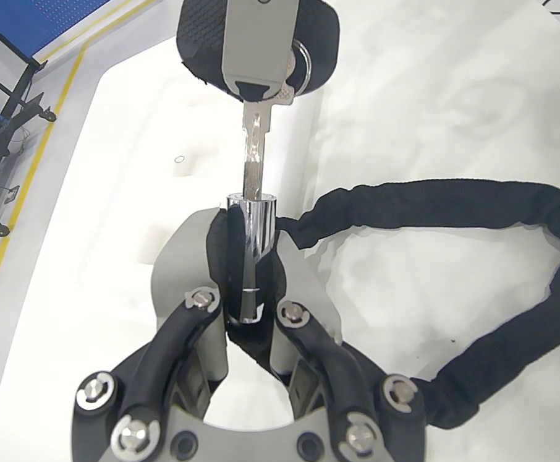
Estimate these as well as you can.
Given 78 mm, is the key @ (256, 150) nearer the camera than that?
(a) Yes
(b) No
(b) No
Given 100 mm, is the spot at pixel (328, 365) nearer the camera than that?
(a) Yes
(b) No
(a) Yes
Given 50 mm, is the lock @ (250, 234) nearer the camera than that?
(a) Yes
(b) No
(b) No
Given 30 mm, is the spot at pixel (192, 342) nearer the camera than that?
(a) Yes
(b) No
(b) No
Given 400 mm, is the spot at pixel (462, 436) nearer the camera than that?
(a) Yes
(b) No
(a) Yes
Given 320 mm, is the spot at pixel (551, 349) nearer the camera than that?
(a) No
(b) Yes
(b) Yes
